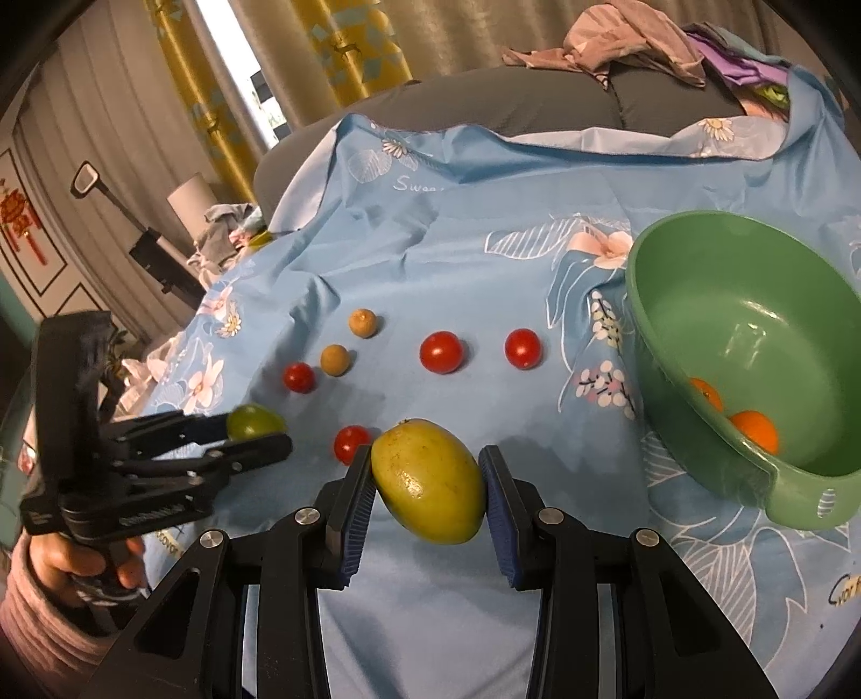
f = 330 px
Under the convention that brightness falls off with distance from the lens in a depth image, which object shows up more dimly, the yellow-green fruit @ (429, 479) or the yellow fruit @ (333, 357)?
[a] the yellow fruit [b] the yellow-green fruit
[a] the yellow fruit
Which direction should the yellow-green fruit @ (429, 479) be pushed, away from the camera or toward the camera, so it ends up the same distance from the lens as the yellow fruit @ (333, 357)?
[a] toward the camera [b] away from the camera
[b] away from the camera
